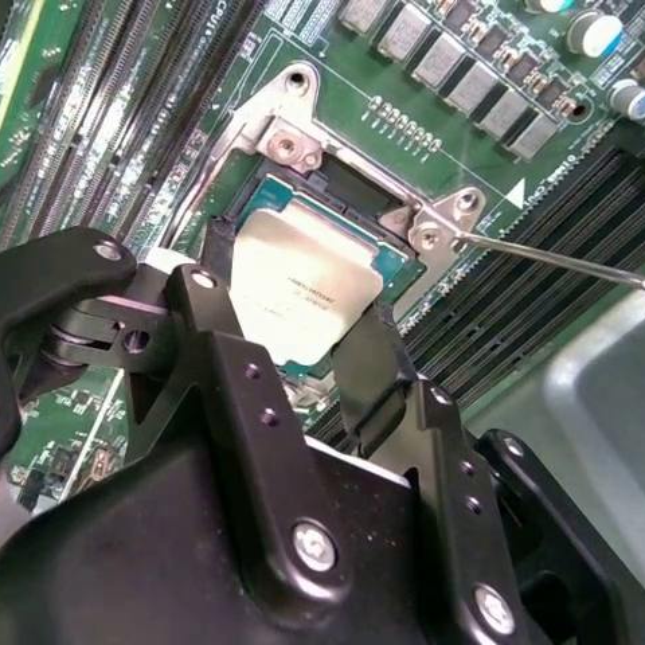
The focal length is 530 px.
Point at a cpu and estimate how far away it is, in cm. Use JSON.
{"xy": [303, 286], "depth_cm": 15.0}
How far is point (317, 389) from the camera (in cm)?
18.1
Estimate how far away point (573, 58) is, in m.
0.122
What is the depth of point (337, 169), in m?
0.137
